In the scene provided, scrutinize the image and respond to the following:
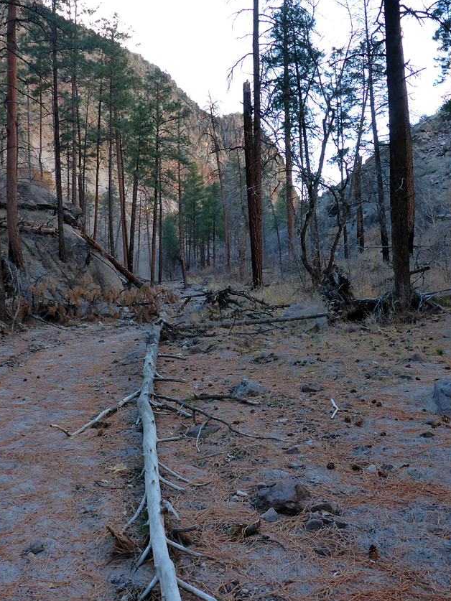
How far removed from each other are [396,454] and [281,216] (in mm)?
44749

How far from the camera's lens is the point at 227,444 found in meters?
3.45

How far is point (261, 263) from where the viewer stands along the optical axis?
13.5m

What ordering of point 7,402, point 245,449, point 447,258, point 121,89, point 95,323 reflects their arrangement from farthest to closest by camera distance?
point 121,89, point 95,323, point 447,258, point 7,402, point 245,449

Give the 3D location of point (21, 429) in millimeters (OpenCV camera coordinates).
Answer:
(-1780, 1120, 3844)

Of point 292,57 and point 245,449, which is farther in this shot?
point 292,57

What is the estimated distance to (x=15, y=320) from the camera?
9.07 metres

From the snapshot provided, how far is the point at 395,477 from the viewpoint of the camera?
107 inches

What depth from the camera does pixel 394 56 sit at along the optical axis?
23.5 feet

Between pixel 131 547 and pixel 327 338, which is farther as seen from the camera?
pixel 327 338

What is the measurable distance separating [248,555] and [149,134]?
94.7 feet

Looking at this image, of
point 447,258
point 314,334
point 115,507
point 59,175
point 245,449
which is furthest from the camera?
point 59,175

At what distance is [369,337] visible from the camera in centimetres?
638

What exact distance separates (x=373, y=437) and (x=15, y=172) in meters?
11.7

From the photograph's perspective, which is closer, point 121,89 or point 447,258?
point 447,258

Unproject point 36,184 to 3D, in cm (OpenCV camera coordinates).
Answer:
(-871, -536, 1987)

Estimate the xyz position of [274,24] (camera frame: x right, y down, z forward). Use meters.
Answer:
(1.36, -7.68, 12.16)

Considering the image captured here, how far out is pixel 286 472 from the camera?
290 cm

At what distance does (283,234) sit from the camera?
45.7 meters

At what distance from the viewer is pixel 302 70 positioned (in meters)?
12.3

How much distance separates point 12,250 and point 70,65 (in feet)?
31.4

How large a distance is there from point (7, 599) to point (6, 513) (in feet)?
2.53

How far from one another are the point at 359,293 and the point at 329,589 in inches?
303
